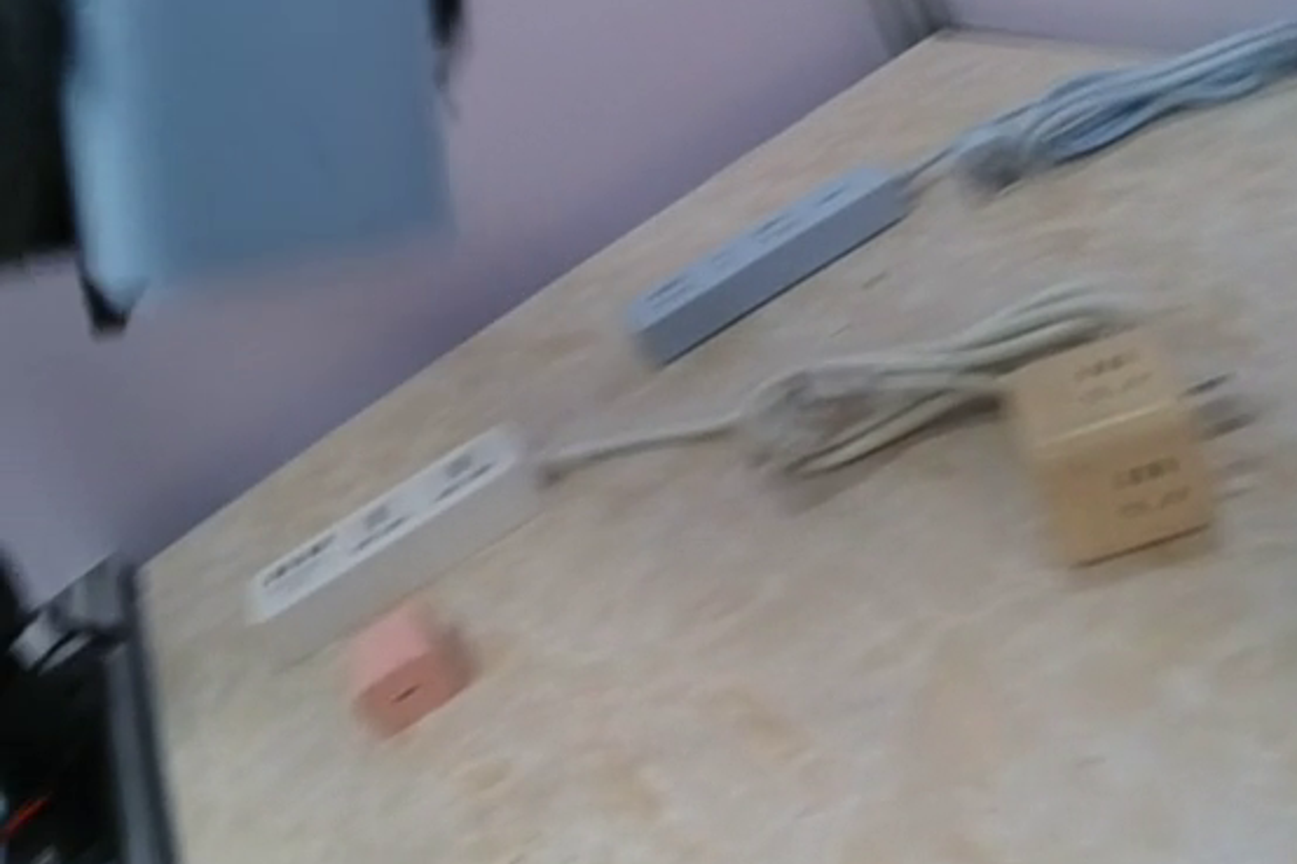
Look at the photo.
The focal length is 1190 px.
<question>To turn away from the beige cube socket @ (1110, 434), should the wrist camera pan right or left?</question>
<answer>left</answer>
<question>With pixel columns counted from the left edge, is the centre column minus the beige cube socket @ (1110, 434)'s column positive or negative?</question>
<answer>negative</answer>
